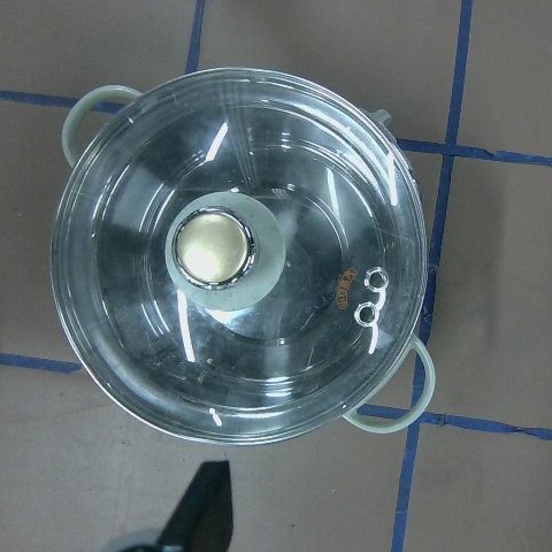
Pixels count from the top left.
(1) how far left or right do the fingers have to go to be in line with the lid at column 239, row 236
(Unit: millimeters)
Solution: left: 72mm
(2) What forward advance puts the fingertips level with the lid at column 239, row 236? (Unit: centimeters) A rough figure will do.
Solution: 13cm
